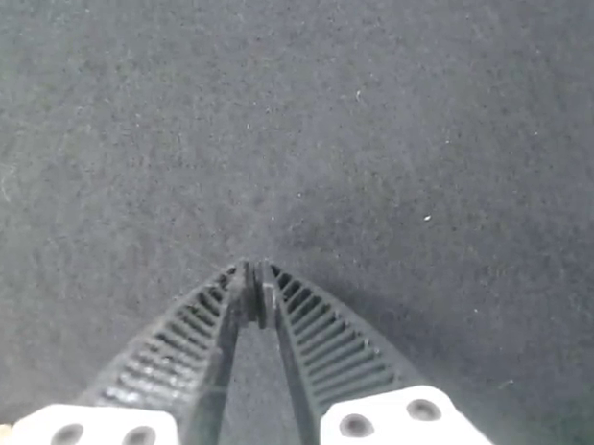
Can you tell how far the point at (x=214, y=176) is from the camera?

14.8cm

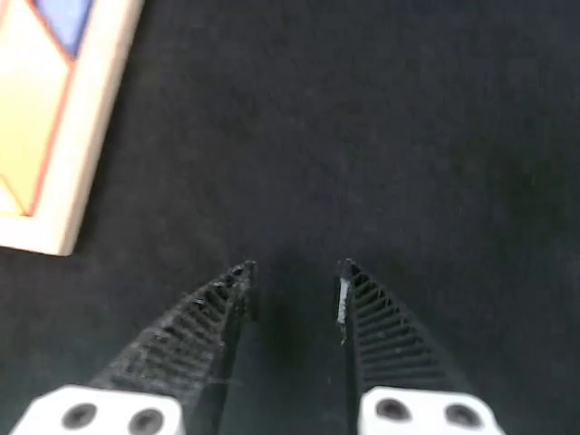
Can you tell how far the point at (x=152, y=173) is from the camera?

14.6cm

